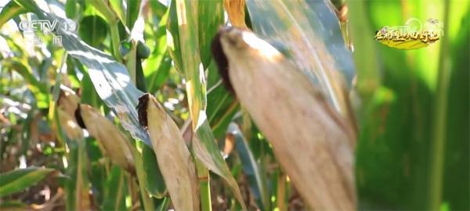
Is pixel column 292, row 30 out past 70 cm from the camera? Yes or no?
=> yes
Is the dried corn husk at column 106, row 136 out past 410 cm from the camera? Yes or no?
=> no
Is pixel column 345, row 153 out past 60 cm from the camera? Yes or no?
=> yes
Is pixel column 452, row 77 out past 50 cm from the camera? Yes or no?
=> yes
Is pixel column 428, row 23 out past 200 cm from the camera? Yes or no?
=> no
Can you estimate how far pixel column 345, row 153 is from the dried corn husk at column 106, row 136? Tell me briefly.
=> About 95.9 cm apart.
